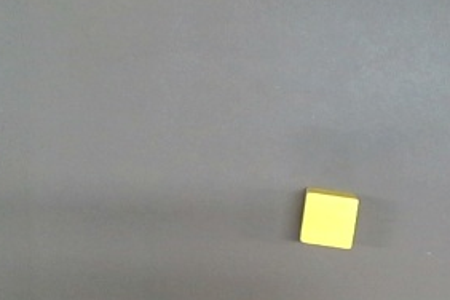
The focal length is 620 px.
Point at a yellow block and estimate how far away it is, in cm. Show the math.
Location: (329, 219)
Edge pixels: (301, 214), (357, 223)
Apparent size = √((357 - 301)² + (223 - 214)²) = 57 px
Physical size ≈ 5.5 cm
Depth = focal length × physical size / apparent size = 620 × 5.5 / 57 = 59.8 cm
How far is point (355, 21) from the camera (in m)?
0.61
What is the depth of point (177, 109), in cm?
62.0
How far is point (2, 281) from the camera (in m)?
0.65
